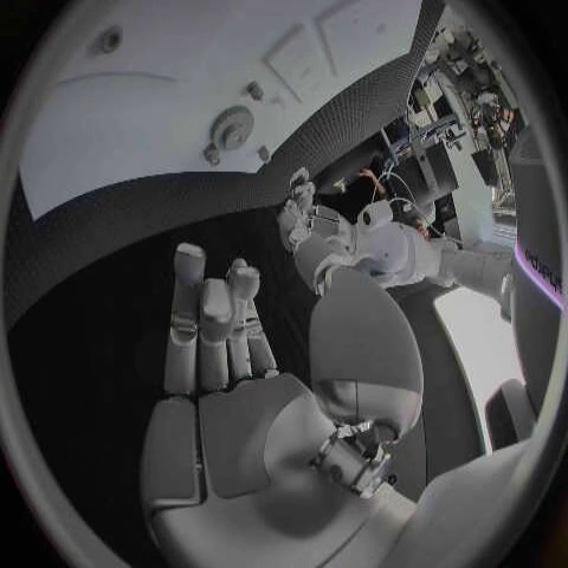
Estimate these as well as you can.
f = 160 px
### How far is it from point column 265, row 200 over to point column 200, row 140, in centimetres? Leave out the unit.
45.9

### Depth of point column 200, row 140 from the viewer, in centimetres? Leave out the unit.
16.0

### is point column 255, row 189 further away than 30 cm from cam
yes

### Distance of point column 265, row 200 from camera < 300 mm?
no

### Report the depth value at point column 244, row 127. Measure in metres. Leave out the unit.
0.164

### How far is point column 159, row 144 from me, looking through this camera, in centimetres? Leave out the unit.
12.2

